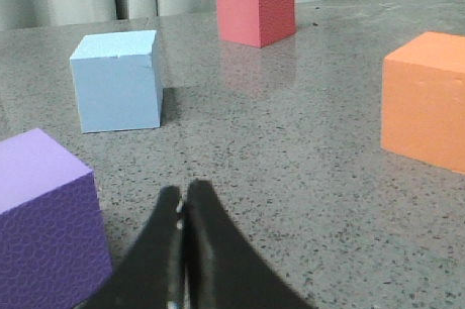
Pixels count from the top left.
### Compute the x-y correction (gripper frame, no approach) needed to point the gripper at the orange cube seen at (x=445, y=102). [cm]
Right: 14.2 cm and down: 3.5 cm.

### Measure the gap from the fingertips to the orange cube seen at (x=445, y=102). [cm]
Approximately 21.7 cm.

